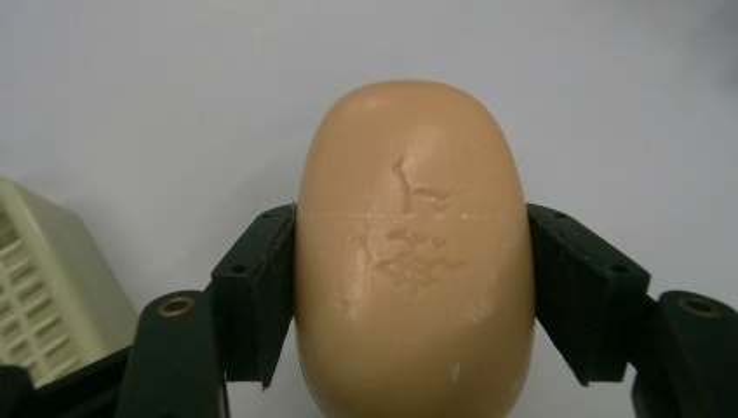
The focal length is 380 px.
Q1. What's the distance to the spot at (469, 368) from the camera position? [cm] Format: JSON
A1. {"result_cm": 7.2}

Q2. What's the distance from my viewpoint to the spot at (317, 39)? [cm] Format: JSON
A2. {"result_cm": 22.3}

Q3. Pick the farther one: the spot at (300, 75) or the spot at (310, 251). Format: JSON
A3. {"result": "spot at (300, 75)"}

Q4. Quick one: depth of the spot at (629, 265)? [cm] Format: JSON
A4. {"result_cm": 6.8}

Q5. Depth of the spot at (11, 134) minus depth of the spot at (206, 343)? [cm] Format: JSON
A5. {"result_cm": 14.0}

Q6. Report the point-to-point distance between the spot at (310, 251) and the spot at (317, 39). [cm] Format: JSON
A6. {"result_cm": 18.0}

